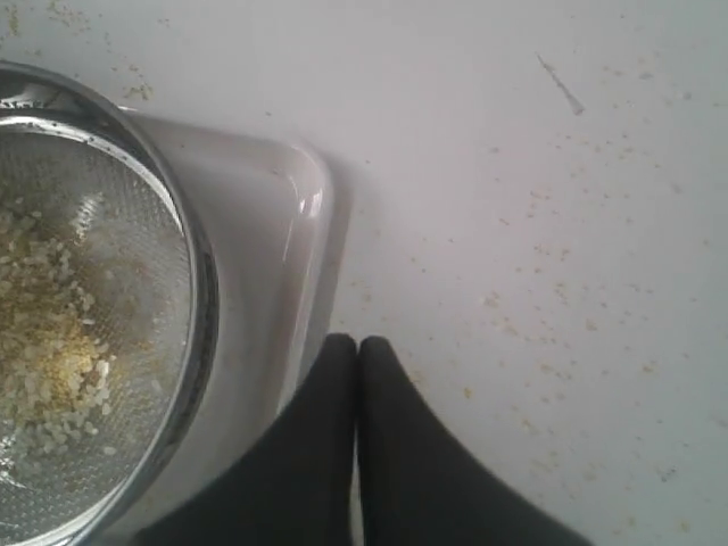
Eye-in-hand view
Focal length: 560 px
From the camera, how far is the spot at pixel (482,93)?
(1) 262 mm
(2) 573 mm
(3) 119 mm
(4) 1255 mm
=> (1) 262 mm
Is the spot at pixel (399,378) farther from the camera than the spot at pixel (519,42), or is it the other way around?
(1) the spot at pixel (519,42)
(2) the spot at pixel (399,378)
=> (1) the spot at pixel (519,42)
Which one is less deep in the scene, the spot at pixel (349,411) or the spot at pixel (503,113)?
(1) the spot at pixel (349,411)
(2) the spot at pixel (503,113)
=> (1) the spot at pixel (349,411)
